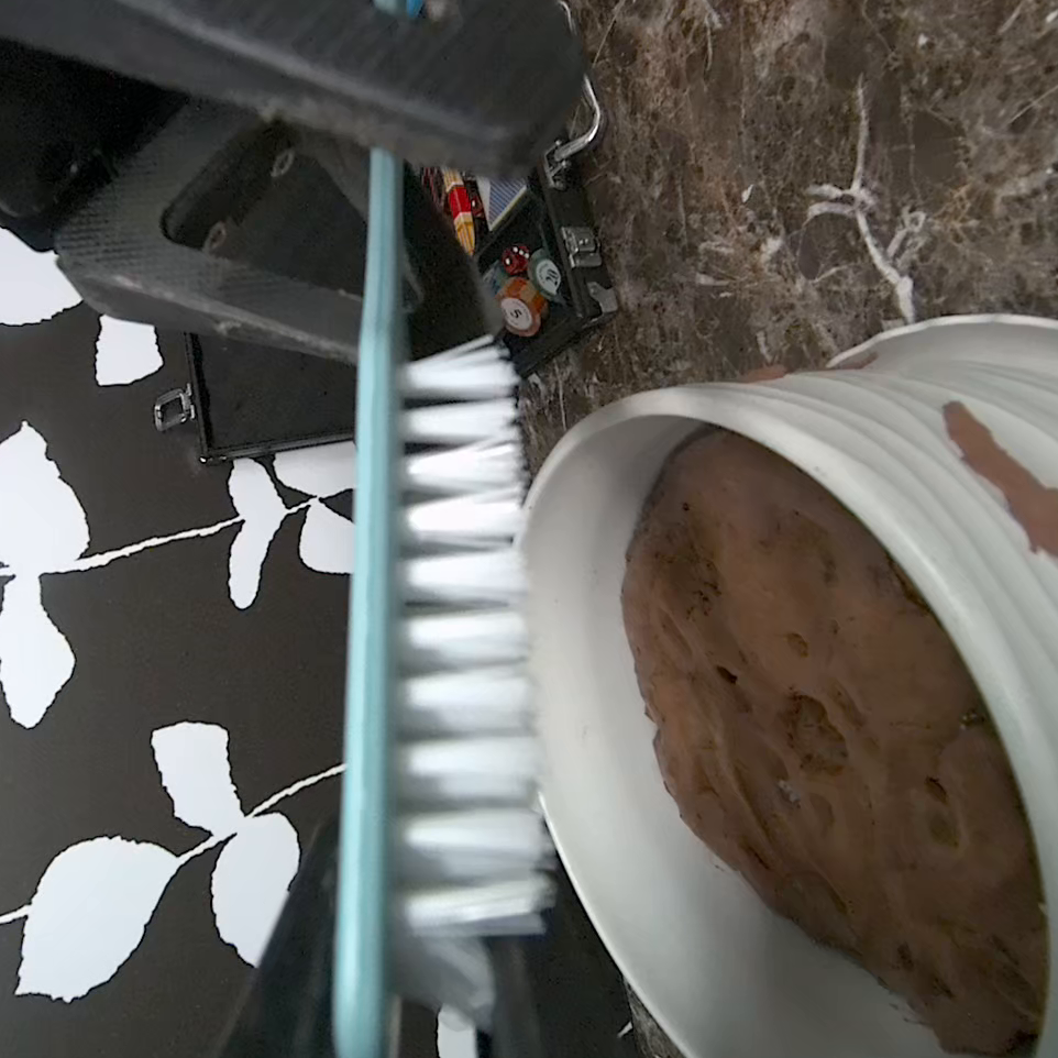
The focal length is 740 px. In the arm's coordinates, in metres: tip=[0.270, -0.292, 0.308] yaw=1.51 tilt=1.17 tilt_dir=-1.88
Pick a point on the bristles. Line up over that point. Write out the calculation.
Bristles: at (464, 635)
Where the gripper would land: (1029, 630)
Offset right in the picture ≈ 0.011 m (measured parallel to the ground, though from here the point appears left of the landing spot)
Offset up in the picture ≈ 0.034 m
Picture right, in the arm's axes = (cos(yaw), sin(yaw)) = (cos(1.51), sin(1.51)) = (0.061, 0.998)
Picture up, in the arm's axes = (-sin(yaw), cos(yaw)) = (-0.998, 0.061)
Move = offset right × picture right + offset up × picture up = 0.011 × (0.061, 0.998) + 0.034 × (-0.998, 0.061) = (-0.033, 0.013) m
Target = tip + move = (0.270, -0.292) + (-0.033, 0.013) = (0.237, -0.279) m
Distance to move = √((-0.033)² + 0.013²) = 0.035 m
Lined up already (within 0.02 m)? 0.035 ≥ 0.02, so no
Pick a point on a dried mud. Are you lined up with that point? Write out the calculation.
Dried mud: at (1013, 485)
Where the gripper would land: (1029, 630)
Offset right in the picture ≈ -0.023 m
Offset up in the picture ≈ 0.018 m
Picture right, in the arm's axes = (cos(yaw), sin(yaw)) = (cos(1.51), sin(1.51)) = (0.061, 0.998)
Picture up, in the arm's axes = (-sin(yaw), cos(yaw)) = (-0.998, 0.061)
Move = offset right × picture right + offset up × picture up = -0.023 × (0.061, 0.998) + 0.018 × (-0.998, 0.061) = (-0.019, -0.022) m
Target = tip + move = (0.270, -0.292) + (-0.019, -0.022) = (0.251, -0.314) m
Distance to move = √((-0.019)² + (-0.022)²) = 0.029 m
Lined up (within 0.02 m)? 0.029 ≥ 0.02, so no
